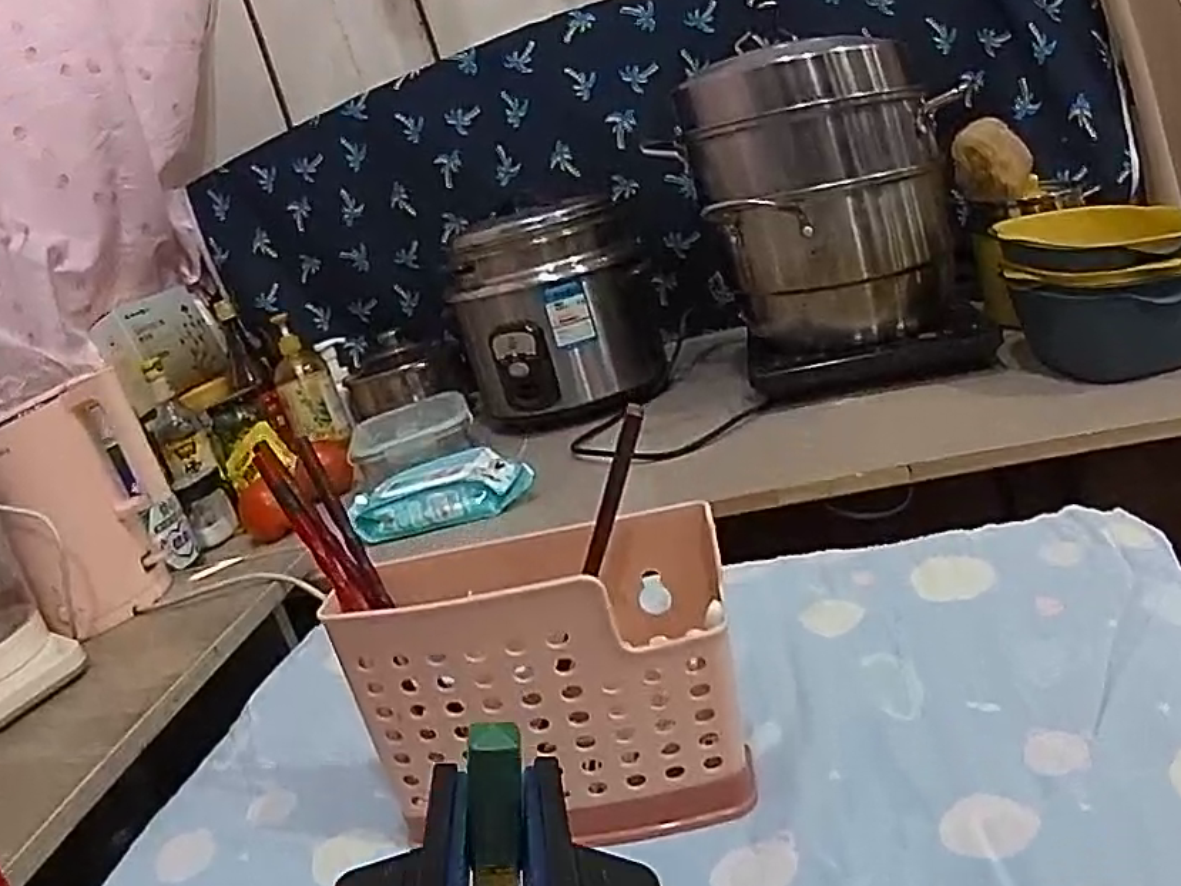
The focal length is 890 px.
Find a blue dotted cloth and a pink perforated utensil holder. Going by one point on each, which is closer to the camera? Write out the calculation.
Blue dotted cloth: at (1042, 802), depth ≈ 34.3 cm
Pink perforated utensil holder: at (614, 674), depth ≈ 39.4 cm
Depths: 34.3 < 39.4
Answer: blue dotted cloth
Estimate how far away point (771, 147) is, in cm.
77.9
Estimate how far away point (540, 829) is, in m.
0.101
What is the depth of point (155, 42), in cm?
116.5
